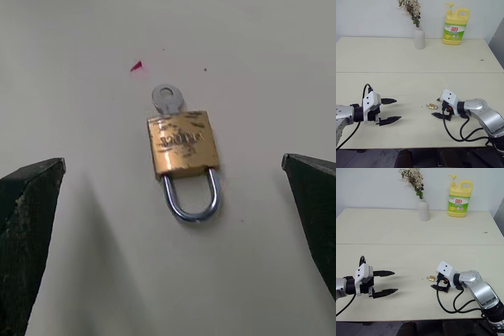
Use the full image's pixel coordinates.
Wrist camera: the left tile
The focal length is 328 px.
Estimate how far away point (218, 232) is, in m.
0.108
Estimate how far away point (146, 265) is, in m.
0.106
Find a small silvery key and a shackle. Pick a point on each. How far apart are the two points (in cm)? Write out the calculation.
Small silvery key: pixel (166, 96), depth ≈ 13.2 cm
Shackle: pixel (192, 196), depth ≈ 11.4 cm
Difference in the image plane ≈ 3.8 cm
Depth difference = 13.2 - 11.4 = 1.8 cm
Straight-line distance = √(difference in the image plane² + depth difference²) = √(3.8² + 1.8²) = 4.2 cm
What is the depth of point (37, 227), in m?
0.078
